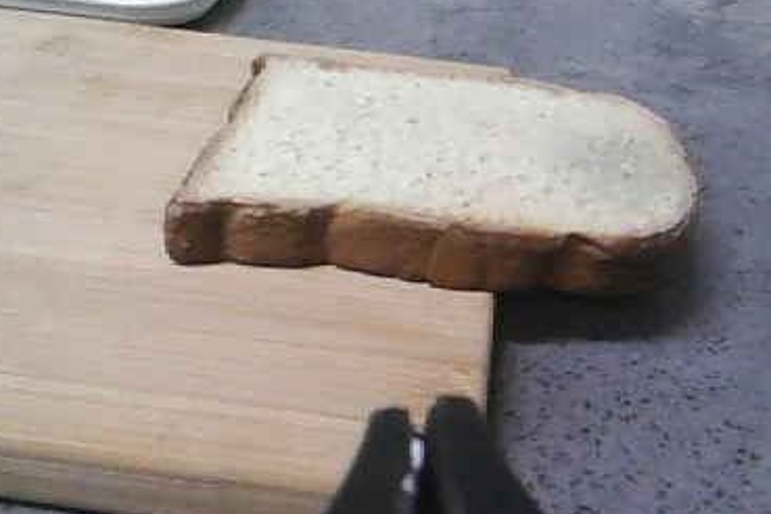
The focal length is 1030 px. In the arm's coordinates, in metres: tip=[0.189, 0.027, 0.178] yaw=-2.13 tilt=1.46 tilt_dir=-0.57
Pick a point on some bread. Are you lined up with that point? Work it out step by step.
Bread: at (441, 170)
Going straight down, the gripper lands: below the picture
Error right in the picture ≈ 0.006 m
Error up in the picture ≈ 0.170 m
Picture right, in the arm's axes = (cos(yaw), sin(yaw)) = (cos(-2.13), sin(-2.13)) = (-0.531, -0.848)
Picture up, in the arm's axes = (-sin(yaw), cos(yaw)) = (0.848, -0.531)
Move = error right × picture right + error up × picture up = 0.006 × (-0.531, -0.848) + 0.170 × (0.848, -0.531) = (0.141, -0.095) m
Goal = tip + move = (0.189, 0.027) + (0.141, -0.095) = (0.330, -0.068) m
Distance to move = √(0.141² + (-0.095)²) = 0.170 m
Lined up (within 0.02 m)? 0.170 ≥ 0.02, so no
